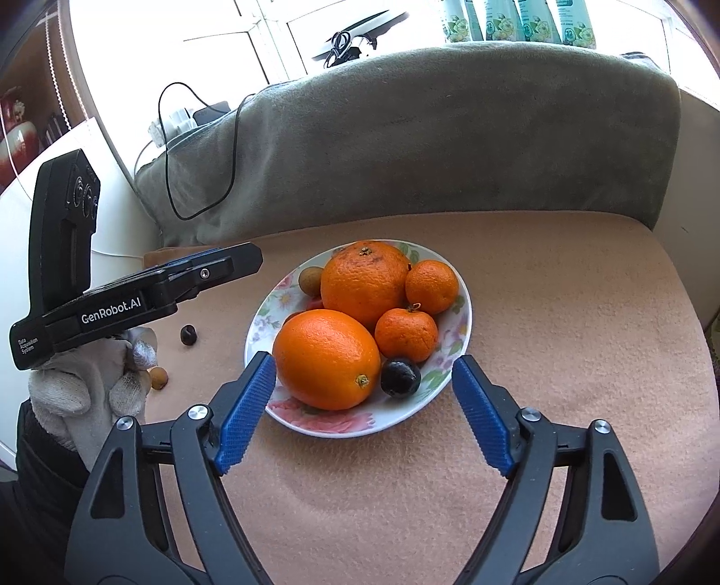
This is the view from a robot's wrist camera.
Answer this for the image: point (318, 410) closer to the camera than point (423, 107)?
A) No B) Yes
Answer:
B
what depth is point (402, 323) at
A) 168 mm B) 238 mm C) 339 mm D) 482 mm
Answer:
A
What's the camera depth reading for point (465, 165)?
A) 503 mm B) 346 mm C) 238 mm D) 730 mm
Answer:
C
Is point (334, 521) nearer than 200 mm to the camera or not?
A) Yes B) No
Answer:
A
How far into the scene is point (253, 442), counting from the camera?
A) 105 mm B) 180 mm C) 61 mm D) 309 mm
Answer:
B
